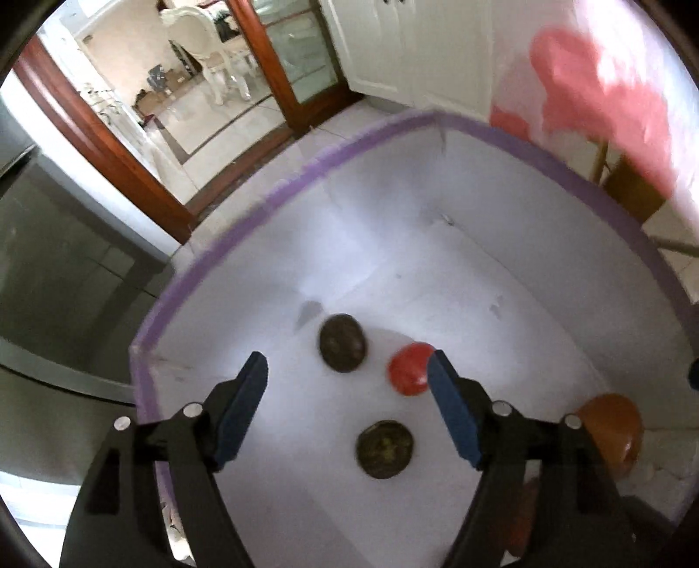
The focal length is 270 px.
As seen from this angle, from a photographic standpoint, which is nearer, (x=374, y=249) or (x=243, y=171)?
(x=374, y=249)

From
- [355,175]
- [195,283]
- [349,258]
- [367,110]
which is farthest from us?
[367,110]

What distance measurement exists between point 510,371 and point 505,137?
16.0 cm

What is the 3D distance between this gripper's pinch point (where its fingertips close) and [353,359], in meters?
0.056

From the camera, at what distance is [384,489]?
15.5cm

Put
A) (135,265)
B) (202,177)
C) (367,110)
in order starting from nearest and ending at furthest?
(135,265)
(367,110)
(202,177)

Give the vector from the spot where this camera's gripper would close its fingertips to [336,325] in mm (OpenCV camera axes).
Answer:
(-8, -8, 58)

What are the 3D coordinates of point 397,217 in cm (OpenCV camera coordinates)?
(3.7, -5.3, 19.9)

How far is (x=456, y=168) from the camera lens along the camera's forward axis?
0.171m

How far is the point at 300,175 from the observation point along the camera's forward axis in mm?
136

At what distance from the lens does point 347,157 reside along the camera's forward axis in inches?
5.63

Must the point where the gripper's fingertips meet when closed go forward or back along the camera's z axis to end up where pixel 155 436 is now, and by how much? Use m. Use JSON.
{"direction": "back", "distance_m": 0.073}

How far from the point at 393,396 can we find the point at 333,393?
0.046 meters

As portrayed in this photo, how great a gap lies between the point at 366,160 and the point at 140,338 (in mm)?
170

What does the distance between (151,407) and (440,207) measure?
0.841 feet

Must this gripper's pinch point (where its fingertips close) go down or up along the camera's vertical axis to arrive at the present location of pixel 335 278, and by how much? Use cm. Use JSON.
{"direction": "up", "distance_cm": 4.2}

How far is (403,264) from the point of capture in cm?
22.4

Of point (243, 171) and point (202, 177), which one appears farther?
point (202, 177)

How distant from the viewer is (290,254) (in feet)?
0.546

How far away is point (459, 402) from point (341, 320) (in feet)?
0.392

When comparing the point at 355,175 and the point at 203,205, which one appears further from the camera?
the point at 203,205

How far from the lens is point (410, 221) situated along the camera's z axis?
8.33 inches

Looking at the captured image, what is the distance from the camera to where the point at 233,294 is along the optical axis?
0.155 m

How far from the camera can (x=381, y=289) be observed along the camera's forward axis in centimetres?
22.0

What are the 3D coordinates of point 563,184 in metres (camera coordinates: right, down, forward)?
(0.118, -0.057, 0.104)

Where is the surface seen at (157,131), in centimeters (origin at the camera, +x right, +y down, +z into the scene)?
(-211.9, -173.0, 203.6)

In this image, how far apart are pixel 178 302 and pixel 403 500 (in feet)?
0.660
